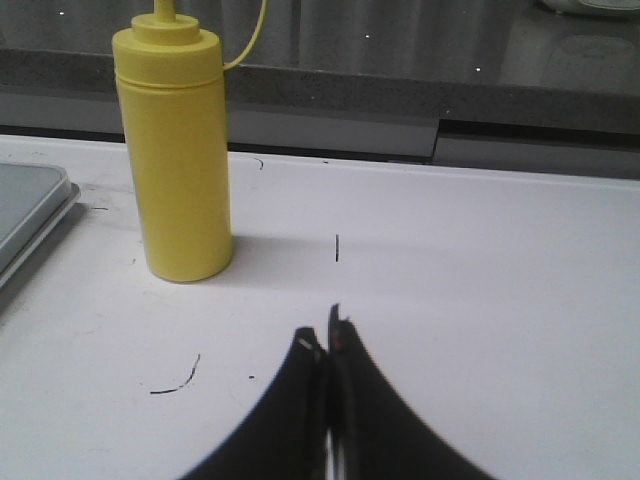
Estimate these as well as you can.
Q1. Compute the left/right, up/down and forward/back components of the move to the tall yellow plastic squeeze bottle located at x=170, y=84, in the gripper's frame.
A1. left 3.3 in / up 1.9 in / forward 7.3 in

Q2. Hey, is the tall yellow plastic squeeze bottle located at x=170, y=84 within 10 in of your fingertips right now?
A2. yep

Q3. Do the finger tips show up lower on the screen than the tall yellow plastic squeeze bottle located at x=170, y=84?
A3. yep

